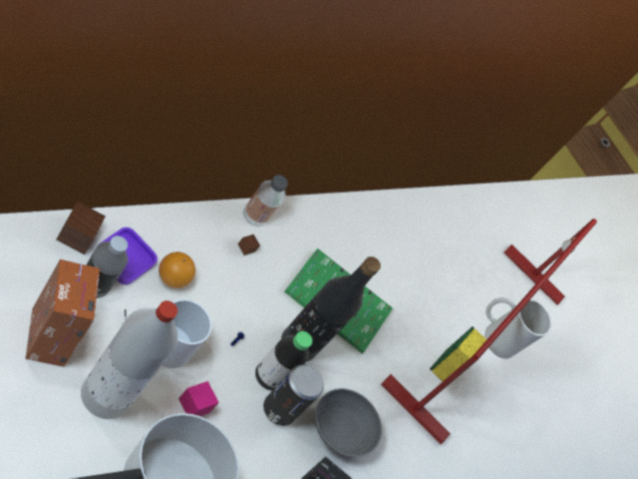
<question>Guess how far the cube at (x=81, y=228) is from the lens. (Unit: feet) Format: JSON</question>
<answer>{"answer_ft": 7.6}</answer>
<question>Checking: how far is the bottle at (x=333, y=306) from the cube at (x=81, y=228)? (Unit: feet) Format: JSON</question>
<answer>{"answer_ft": 1.5}</answer>
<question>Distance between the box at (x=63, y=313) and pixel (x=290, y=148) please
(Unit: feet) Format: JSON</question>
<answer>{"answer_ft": 3.3}</answer>
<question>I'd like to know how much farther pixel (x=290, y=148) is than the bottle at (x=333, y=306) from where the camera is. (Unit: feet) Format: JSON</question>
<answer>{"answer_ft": 2.2}</answer>
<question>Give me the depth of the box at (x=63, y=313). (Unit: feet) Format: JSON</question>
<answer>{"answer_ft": 6.8}</answer>
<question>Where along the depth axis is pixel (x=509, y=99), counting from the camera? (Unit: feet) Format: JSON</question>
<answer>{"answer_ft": 10.2}</answer>
